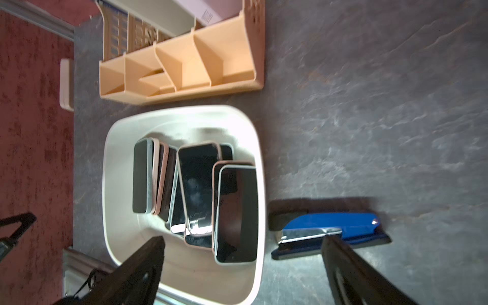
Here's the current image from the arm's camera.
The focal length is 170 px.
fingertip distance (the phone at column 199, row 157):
9.4 inches.
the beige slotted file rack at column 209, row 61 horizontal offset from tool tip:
Left 2.2 inches.
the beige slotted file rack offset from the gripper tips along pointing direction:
10.2 inches.
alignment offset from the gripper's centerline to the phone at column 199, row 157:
Left 3.2 inches and down 2.6 inches.
